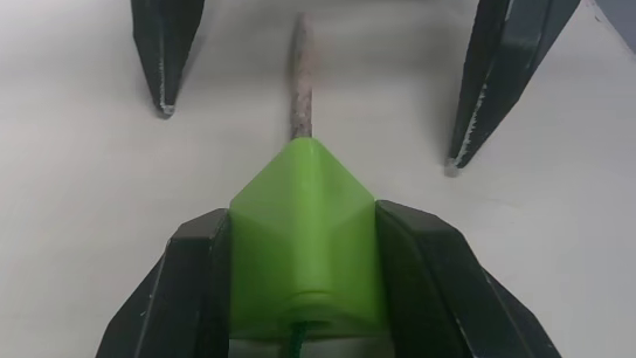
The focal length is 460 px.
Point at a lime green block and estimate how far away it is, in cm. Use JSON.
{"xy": [302, 218], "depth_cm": 7.8}
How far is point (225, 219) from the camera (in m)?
0.088
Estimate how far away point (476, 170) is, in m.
0.101
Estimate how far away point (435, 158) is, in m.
0.103
